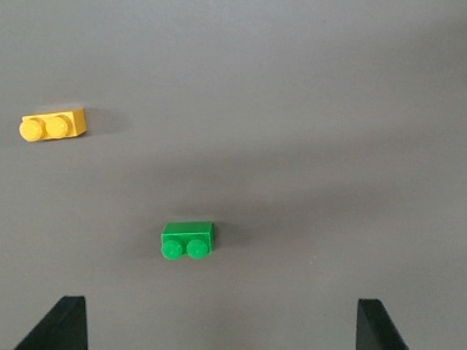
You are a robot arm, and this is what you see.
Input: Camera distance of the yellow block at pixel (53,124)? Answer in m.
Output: The yellow block at pixel (53,124) sits about 0.537 m away.
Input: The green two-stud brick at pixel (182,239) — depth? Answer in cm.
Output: Depth: 57.7 cm.
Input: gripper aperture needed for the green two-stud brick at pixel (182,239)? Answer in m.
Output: Best guess: 0.043 m.
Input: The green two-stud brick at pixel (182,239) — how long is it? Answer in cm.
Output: Roughly 6.5 cm at its longest.
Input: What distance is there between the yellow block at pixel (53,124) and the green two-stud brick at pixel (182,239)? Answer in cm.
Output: I'd say 20.8 cm.
